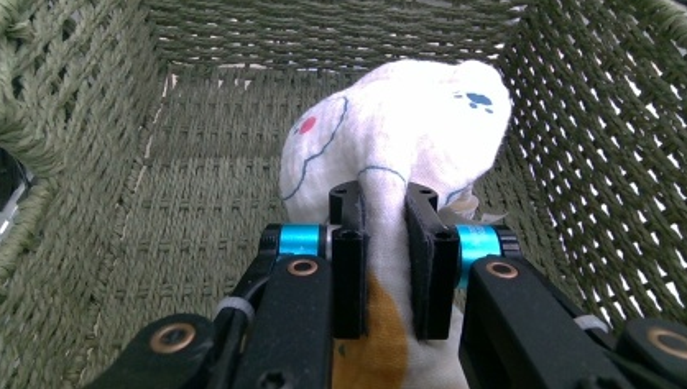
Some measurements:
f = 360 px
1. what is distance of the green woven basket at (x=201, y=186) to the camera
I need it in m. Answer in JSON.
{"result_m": 0.207}
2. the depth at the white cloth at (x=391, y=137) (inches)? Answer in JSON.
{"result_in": 4.3}
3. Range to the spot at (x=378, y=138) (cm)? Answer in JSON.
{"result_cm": 11.0}
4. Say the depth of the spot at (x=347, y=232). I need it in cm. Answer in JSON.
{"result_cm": 8.2}
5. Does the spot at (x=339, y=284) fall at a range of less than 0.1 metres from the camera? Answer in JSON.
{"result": true}
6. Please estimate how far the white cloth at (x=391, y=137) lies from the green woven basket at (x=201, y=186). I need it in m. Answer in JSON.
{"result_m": 0.138}
